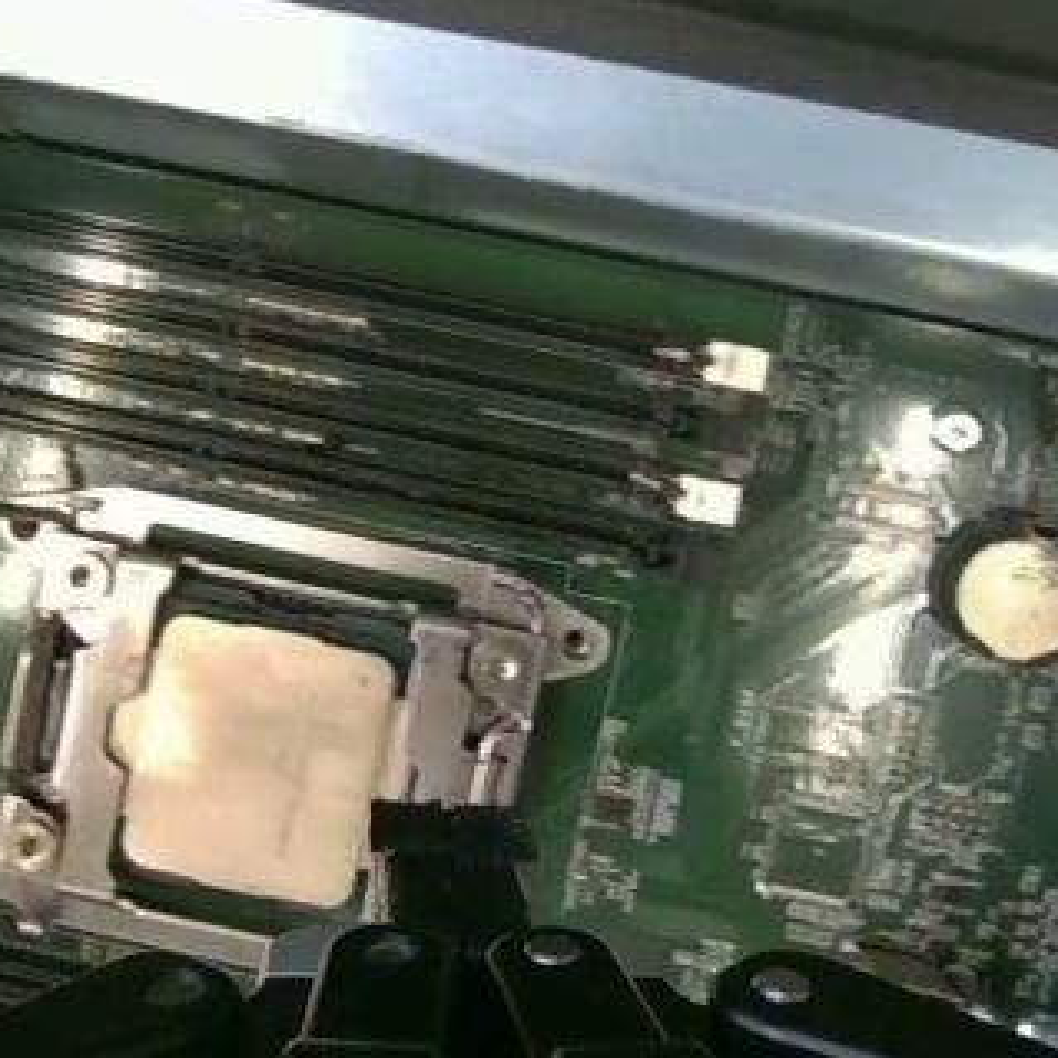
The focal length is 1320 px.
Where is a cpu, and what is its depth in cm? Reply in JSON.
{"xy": [257, 757], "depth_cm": 21.5}
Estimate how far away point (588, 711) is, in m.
0.220
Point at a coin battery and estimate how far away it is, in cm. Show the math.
Pixel: (1016, 595)
Edges: (973, 649), (1047, 528)
Apparent size = √((1047 - 973)² + (649 - 528)²) = 142 px
Physical size ≈ 2.3 cm
Distance from the camera = focal length · physical size / apparent size = 1320 · 2.3 / 142 = 21.4 cm
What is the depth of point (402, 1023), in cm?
10.1
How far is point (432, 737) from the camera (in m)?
0.214
